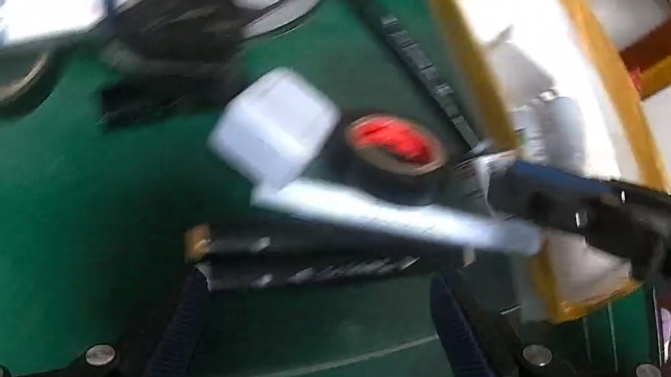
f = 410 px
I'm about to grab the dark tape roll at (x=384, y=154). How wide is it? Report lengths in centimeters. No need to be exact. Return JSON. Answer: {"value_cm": 6}
